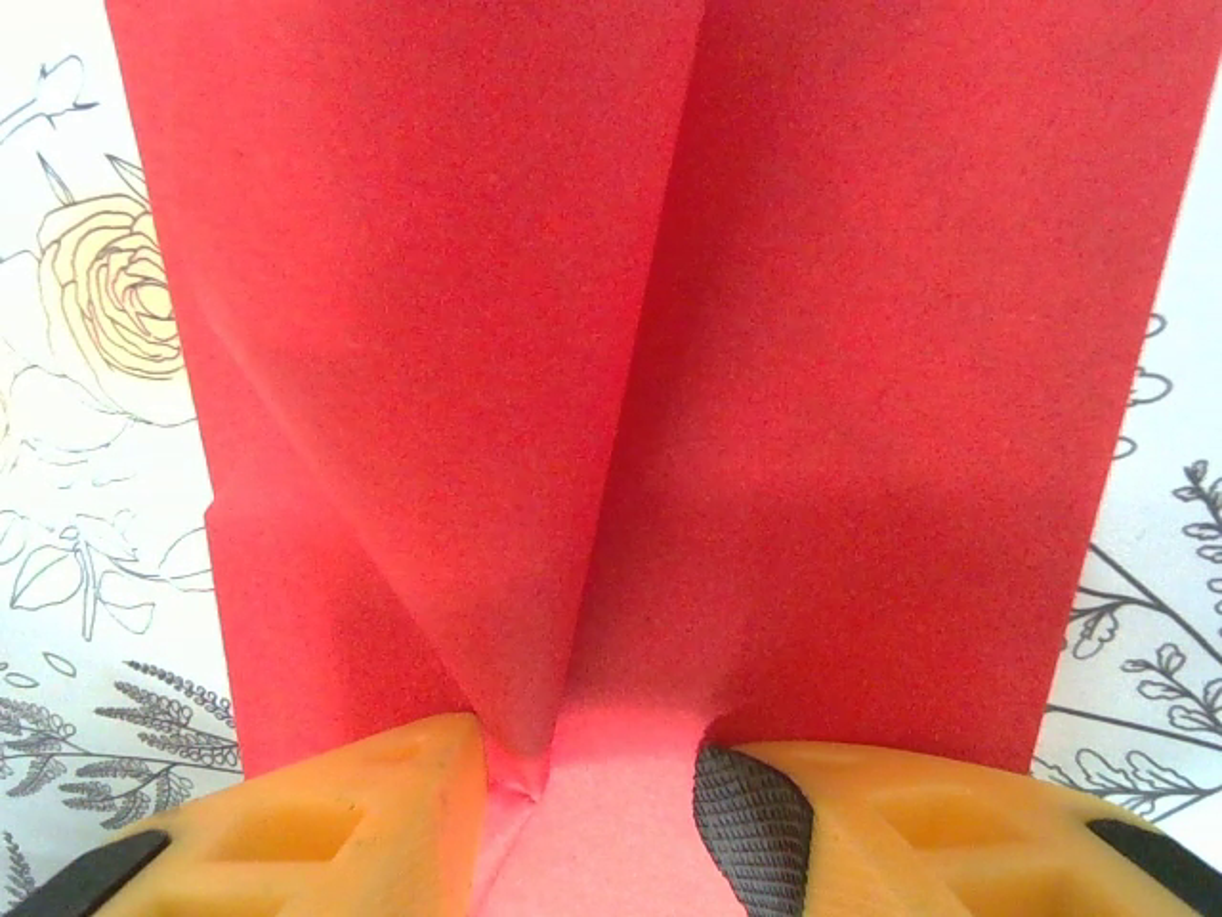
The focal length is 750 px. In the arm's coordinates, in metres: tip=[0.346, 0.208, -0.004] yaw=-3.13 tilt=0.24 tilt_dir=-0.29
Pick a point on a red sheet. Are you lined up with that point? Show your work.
Red sheet: at (825, 535)
Where the gripper would land: (626, 742)
Error right in the picture ~ 0.021 m
Error up in the picture ~ 0.034 m
Picture right, in the arm's axes = (cos(yaw), sin(yaw)) = (cos(-3.13), sin(-3.13)) = (-1.000, -0.012)
Picture up, in the arm's axes = (-sin(yaw), cos(yaw)) = (0.012, -1.000)
Move = error right * picture right + error up * picture up = 0.021 * (-1.000, -0.012) + 0.034 * (0.012, -1.000) = (-0.021, -0.034) m
Goal = tip + move = (0.346, 0.208) + (-0.021, -0.034) = (0.325, 0.174) m
Length of the move = sqrt((-0.021)**2 + (-0.034)**2) = 0.040 m
Lined up (within 0.02 m)? 0.040 >= 0.02, so no
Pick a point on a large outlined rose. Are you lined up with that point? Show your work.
Large outlined rose: at (111, 329)
Where the gripper would land: (626, 742)
Error right in the picture ~ -0.059 m
Error up in the picture ~ 0.052 m
Picture right, in the arm's axes = (cos(yaw), sin(yaw)) = (cos(-3.13), sin(-3.13)) = (-1.000, -0.012)
Picture up, in the arm's axes = (-sin(yaw), cos(yaw)) = (0.012, -1.000)
Move = error right * picture right + error up * picture up = -0.059 * (-1.000, -0.012) + 0.052 * (0.012, -1.000) = (0.060, -0.051) m
Goal = tip + move = (0.346, 0.208) + (0.060, -0.051) = (0.406, 0.157) m
Length of the move = sqrt(0.060**2 + (-0.051)**2) = 0.079 m
Lined up (within 0.02 m)? 0.079 >= 0.02, so no
